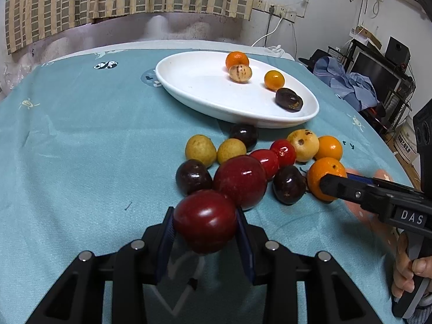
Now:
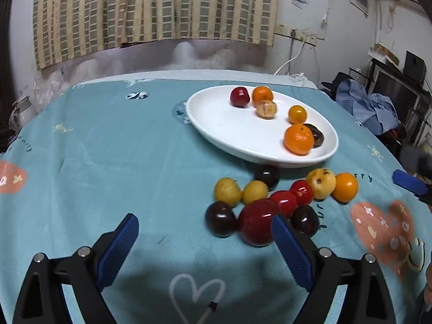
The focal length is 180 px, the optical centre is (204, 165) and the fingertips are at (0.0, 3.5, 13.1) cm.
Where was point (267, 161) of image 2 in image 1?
[244, 118]
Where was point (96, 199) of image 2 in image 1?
[59, 169]
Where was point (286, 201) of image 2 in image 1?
[267, 160]
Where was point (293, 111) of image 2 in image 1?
[269, 76]
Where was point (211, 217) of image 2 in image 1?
[182, 178]
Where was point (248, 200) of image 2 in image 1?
[224, 159]
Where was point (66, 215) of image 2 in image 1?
[29, 188]
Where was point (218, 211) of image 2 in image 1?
[190, 169]
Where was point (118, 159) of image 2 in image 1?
[82, 126]
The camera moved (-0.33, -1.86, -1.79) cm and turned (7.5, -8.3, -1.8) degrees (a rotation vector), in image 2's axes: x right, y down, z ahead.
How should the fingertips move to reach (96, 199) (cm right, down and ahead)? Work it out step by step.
Same point in image 1: (59, 169)
Lens distortion: too large to triangulate
Depth by eye ≈ 16.7 cm
Right of the camera ≈ -11.7 cm
Down from the camera ≈ 3.8 cm
From the fingertips = (right, down, depth) − fingertips = (-11.7, 3.8, 16.7) − (0.0, 3.5, 13.1) = (-11.7, 0.3, 3.6) cm
Between the fingers? no
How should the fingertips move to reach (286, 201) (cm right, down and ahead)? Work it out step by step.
Same point in image 1: (267, 160)
Lens distortion: too large to triangulate
Depth by eye ≈ 15.5 cm
Right of the camera ≈ 7.8 cm
Down from the camera ≈ 3.4 cm
From the fingertips = (right, down, depth) − fingertips = (7.8, 3.4, 15.5) − (0.0, 3.5, 13.1) = (7.8, -0.1, 2.4) cm
Between the fingers? no
